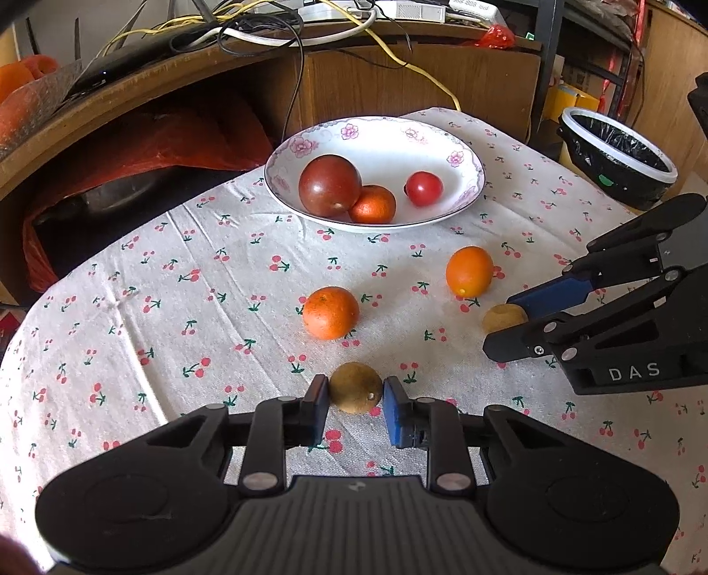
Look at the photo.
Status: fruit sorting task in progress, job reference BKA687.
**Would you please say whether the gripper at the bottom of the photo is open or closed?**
It is closed around a small, round, brownish fruit.

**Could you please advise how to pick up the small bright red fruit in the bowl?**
Gently, to avoid squashing it.

**Camera distance of point (519,247)?**
About 23.1 centimeters

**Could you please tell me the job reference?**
BKA687

**Distance of the floral bowl near (460,146) from the lens?**
About 26.6 centimeters

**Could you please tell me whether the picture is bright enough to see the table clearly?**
Yes, it's well lit.

